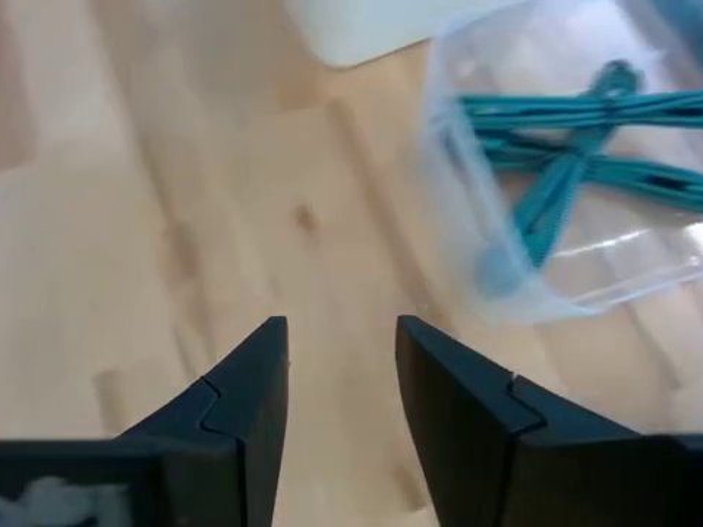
Tell me whether the white plastic bin located at <637, 246> sits left of the fingers.
a. Yes b. No
=> b
How far to go forward till I'm level with the white plastic bin located at <637, 246>?
a. 9.2 centimeters b. 15.3 centimeters
=> b
